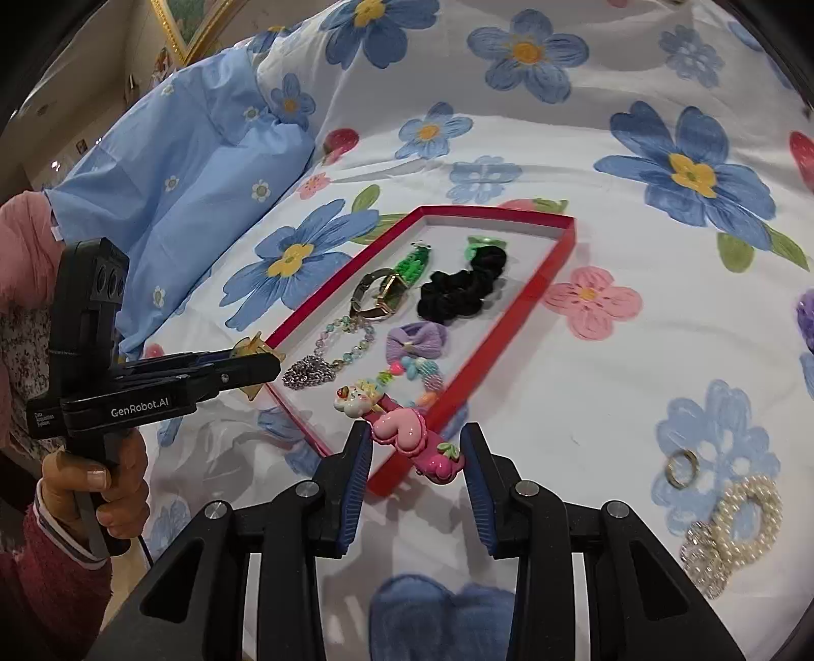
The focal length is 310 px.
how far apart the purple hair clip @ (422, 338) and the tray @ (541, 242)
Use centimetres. 16.4 centimeters
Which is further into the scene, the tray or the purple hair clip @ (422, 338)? the tray
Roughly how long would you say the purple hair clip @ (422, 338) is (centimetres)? 5.0 centimeters
